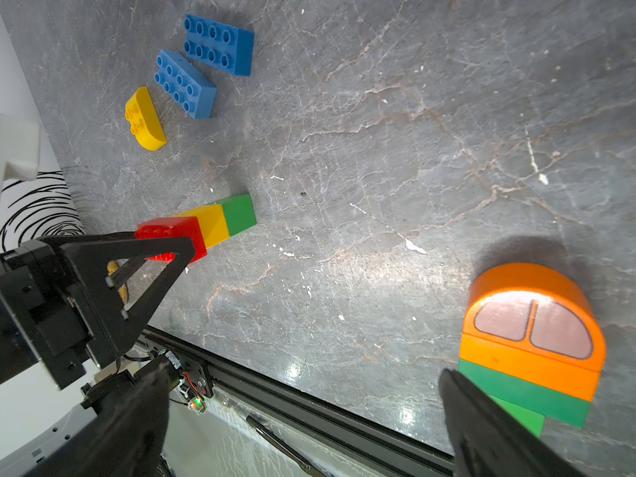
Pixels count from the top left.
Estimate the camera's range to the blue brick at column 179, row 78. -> Depth: 268 millimeters.
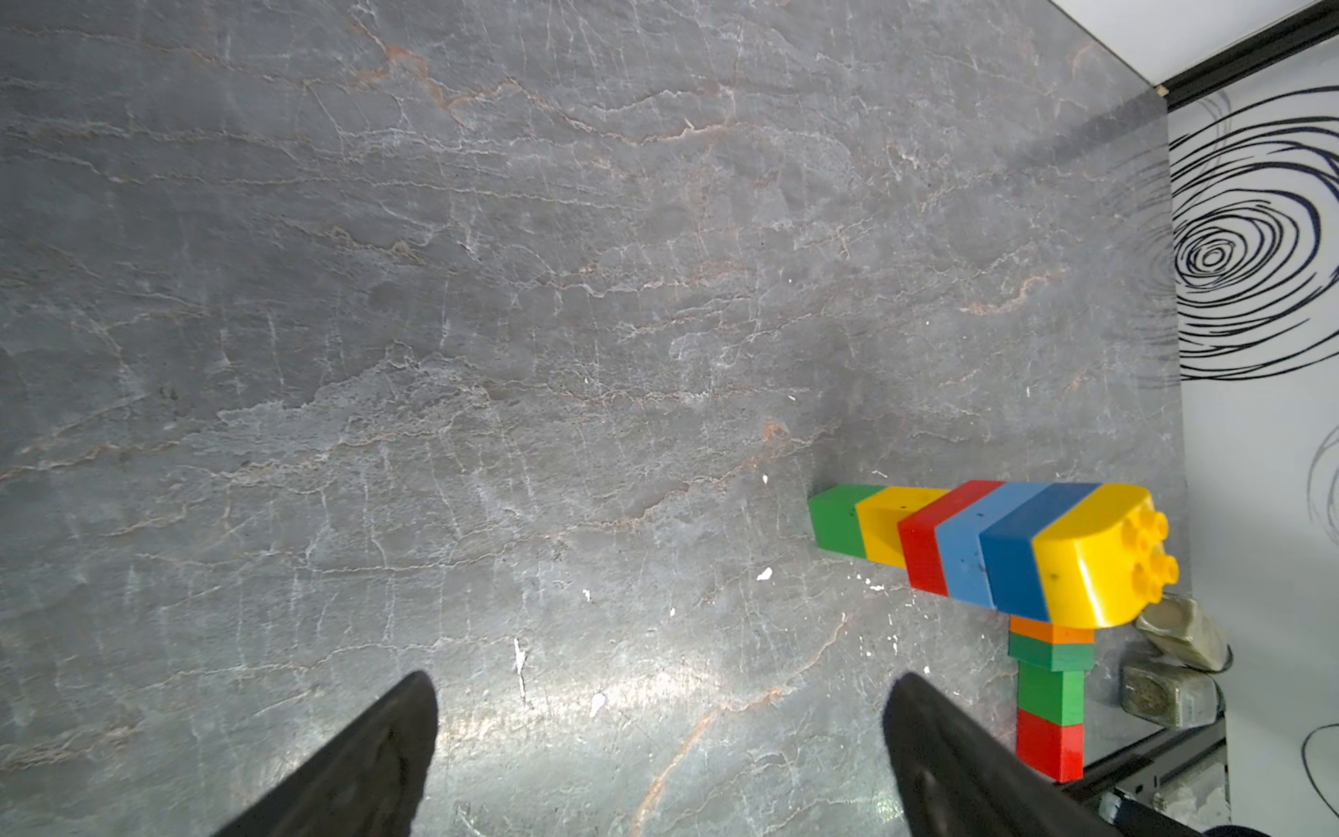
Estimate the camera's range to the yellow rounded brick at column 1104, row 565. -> Depth: 165 millimeters.
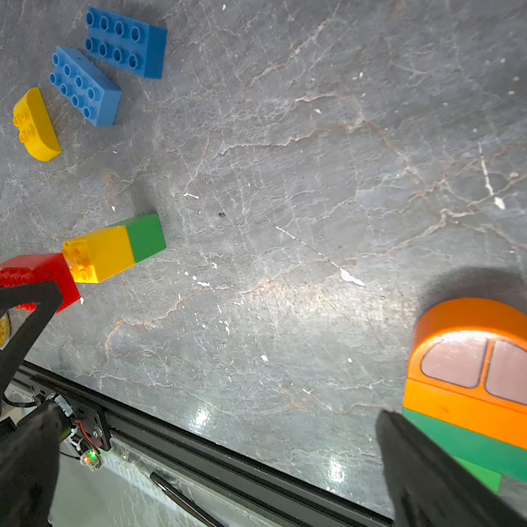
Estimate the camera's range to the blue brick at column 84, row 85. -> Depth: 270 millimeters.
